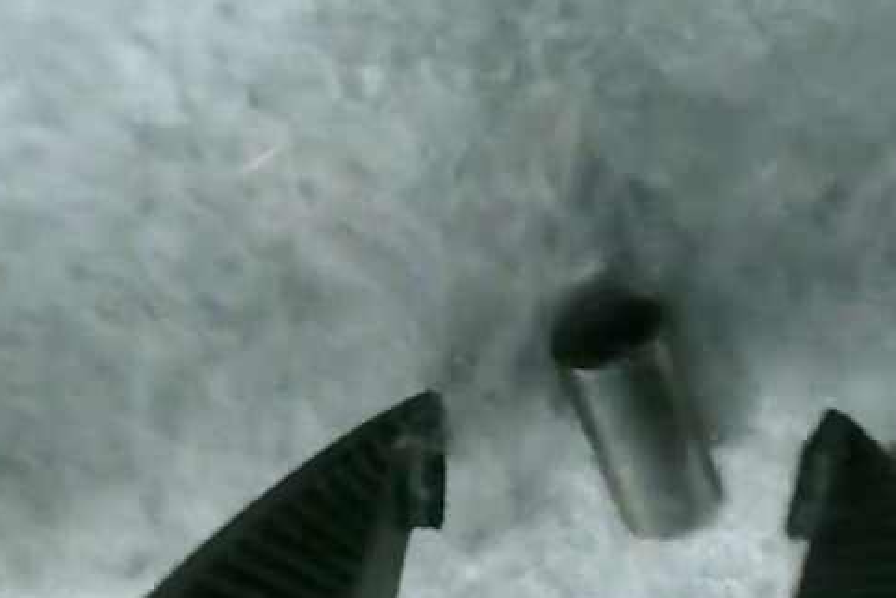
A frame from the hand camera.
(1) Give the depth of the loose sleeve @ (627, 413) relative to the camera.
1: 0.13 m 2: 0.26 m 3: 0.51 m
Solution: 1: 0.13 m
(2) Estimate the loose sleeve @ (627, 413)'s real width, not how big it looks in the image. No need to be exact.
Solution: 0.02 m
